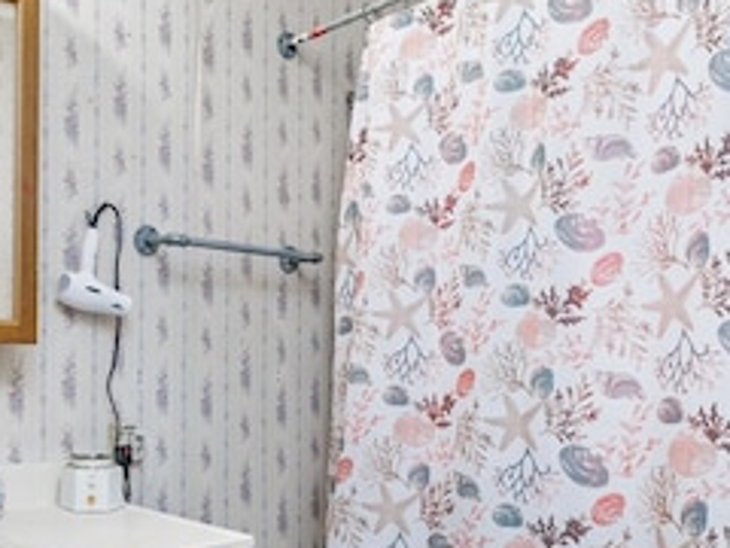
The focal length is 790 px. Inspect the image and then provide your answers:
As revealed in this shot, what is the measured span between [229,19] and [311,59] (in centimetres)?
29

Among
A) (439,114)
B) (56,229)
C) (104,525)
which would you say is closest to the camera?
(104,525)

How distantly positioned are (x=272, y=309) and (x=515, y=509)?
2.54 ft

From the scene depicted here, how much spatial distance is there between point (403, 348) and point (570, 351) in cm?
37

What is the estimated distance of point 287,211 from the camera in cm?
216

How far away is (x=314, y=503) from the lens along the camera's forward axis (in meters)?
2.15

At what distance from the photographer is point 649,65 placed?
167 centimetres

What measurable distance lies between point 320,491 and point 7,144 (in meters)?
1.24

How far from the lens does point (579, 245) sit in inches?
67.3

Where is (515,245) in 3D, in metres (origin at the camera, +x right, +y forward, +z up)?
(0.28, 1.79, 0.05)

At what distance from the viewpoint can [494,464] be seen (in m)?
1.74

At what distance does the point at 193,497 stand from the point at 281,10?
1280 millimetres

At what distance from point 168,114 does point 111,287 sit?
449mm

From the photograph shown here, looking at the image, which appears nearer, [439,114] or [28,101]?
[28,101]

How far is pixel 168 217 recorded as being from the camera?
1.86 meters

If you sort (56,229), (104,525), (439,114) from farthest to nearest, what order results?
(439,114) → (56,229) → (104,525)

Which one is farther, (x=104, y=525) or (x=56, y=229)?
(x=56, y=229)

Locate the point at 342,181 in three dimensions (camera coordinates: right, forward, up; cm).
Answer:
(-9, 232, 25)

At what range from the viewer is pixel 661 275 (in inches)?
63.4

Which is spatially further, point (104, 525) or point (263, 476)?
point (263, 476)

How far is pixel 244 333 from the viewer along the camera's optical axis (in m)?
2.01

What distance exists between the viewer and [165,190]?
1.86 m

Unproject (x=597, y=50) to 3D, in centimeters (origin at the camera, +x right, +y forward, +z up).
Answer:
(40, 174, 41)
